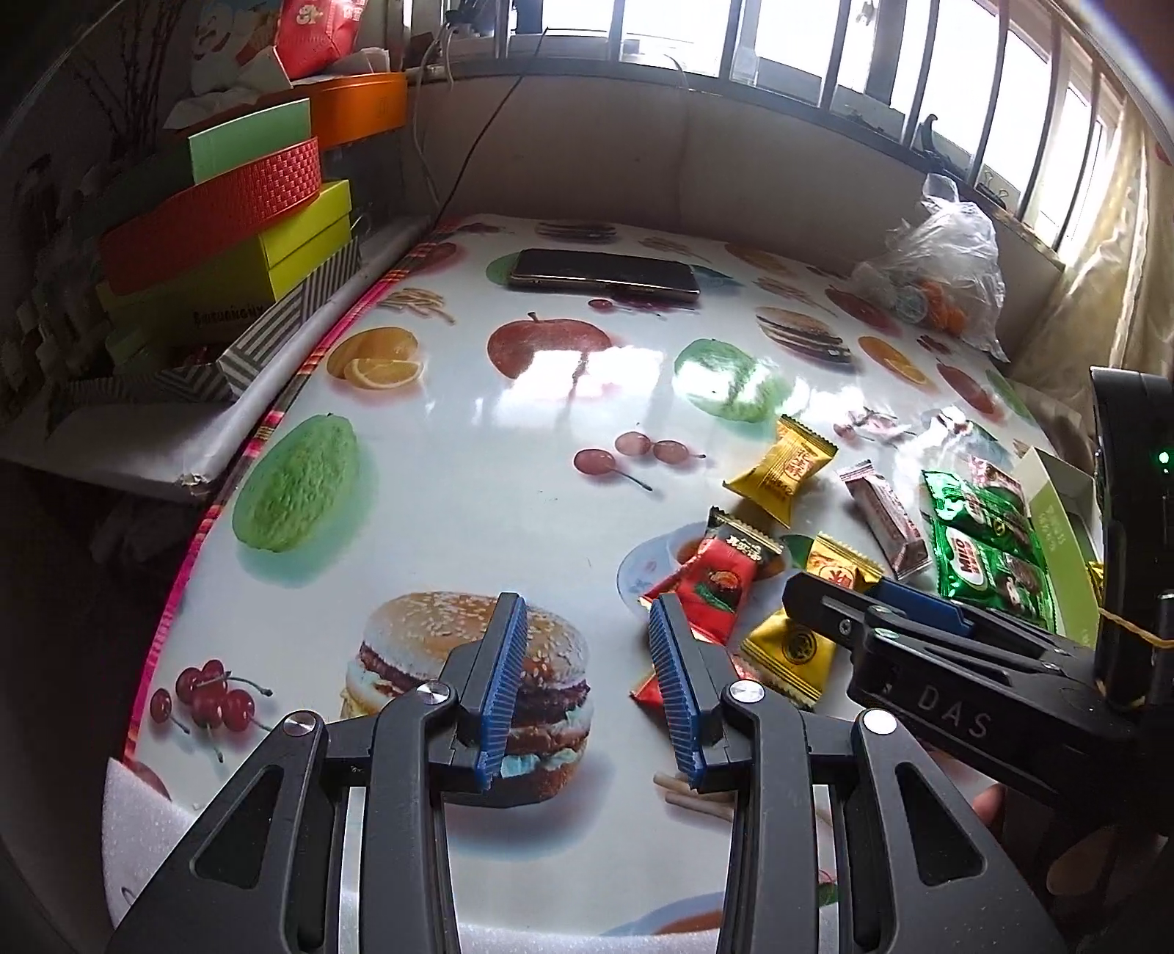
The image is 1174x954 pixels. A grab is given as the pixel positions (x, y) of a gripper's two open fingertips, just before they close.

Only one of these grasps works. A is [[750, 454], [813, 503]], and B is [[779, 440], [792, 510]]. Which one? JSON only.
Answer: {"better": "A", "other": "too_narrow"}

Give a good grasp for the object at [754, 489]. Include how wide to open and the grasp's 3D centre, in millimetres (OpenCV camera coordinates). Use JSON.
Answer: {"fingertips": [[747, 447], [823, 500]], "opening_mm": 51, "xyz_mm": [108, -10, 226]}

